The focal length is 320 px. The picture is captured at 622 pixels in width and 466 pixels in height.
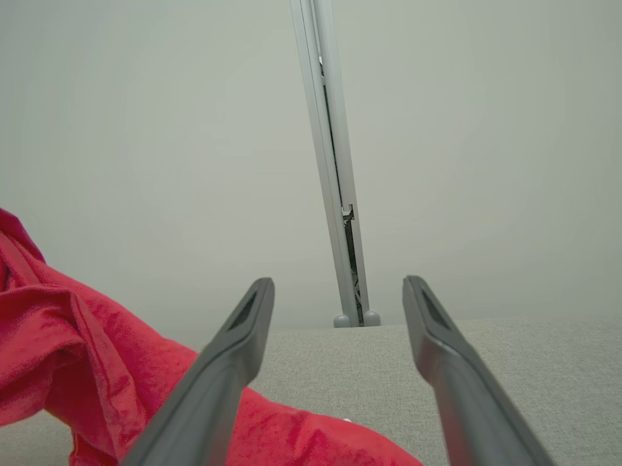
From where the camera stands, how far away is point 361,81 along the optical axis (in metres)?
0.600

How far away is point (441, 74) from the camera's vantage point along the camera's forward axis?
1.867 feet

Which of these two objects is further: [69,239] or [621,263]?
[69,239]

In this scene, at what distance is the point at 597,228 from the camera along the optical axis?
23.02 inches

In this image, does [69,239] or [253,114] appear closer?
[253,114]

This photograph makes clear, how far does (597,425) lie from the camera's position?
0.766 ft

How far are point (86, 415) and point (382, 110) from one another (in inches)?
23.75

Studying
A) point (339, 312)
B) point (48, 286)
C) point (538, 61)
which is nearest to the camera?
point (48, 286)

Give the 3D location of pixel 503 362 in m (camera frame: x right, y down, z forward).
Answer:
(0.208, 0.140, 0.330)

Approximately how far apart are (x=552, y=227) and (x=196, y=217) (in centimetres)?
74.8

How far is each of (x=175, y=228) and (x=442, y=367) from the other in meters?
0.755

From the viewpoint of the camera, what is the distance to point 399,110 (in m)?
0.601

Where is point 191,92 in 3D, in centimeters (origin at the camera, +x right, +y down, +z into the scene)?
(-24.0, -28.4, 65.5)

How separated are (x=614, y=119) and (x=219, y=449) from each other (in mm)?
775

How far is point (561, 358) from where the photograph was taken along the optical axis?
32.0 centimetres

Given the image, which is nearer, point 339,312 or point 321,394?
point 321,394

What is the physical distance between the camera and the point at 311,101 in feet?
2.051

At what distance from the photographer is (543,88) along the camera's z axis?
54.0cm

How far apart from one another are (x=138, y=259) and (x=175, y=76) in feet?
1.394

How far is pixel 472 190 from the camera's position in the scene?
615 mm

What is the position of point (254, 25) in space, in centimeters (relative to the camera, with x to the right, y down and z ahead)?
(-10.6, -38.9, 59.9)

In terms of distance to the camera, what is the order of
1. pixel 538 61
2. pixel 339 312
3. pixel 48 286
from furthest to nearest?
pixel 339 312, pixel 538 61, pixel 48 286

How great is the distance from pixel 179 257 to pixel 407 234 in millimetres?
521
